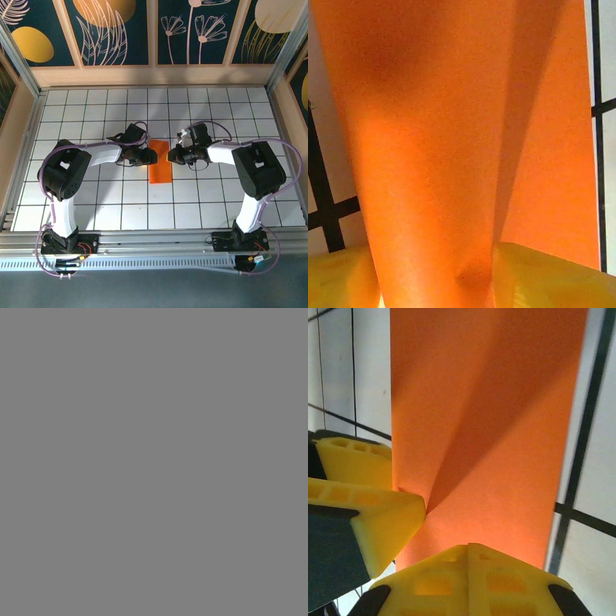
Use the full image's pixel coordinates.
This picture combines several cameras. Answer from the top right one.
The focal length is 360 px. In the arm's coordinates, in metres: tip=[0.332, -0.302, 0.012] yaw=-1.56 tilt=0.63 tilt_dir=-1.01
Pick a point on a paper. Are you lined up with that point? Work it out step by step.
Paper: pixel (436, 87)
Where the gripper would land if it went straight down: (429, 259)
Gap right in the image ≈ 0.000 m
Gap up in the image ≈ 0.044 m
Image right, in the arm's axes = (cos(yaw), sin(yaw)) = (cos(-1.56), sin(-1.56)) = (0.011, -1.000)
Image up, in the arm's axes = (-sin(yaw), cos(yaw)) = (1.000, 0.011)
Move = gap right * image right + gap up * image up = 0.000 * (0.011, -1.000) + 0.044 * (1.000, 0.011) = (0.044, 0.000) m
Target = tip + move = (0.332, -0.302) + (0.044, 0.000) = (0.376, -0.302) m
Length of the move = sqrt(0.044^2 + 0.000^2) = 0.044 m
Lined up (within 0.02 m)? 0.044 >= 0.02, so no
